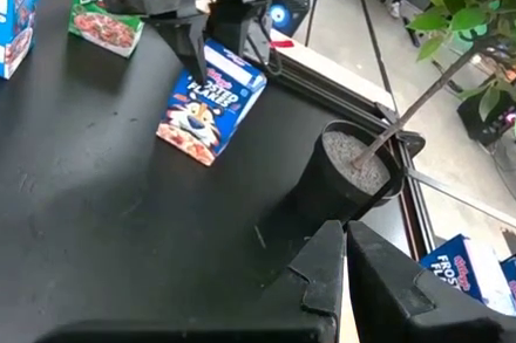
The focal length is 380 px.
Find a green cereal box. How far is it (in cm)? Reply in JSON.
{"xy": [110, 31], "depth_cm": 46.6}
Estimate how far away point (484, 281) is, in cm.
30.7
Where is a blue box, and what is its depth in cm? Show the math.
Position in the image: (209, 107)
Edge pixels: (177, 82), (238, 123)
Size in the image = √((238 − 177)² + (123 − 82)²) = 73 px
Physical size ≈ 7.4 cm
Distance = focal length × physical size / size in the image = 380 × 7.4 / 73 = 38.5 cm
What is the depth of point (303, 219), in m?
0.480
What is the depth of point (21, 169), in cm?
33.0
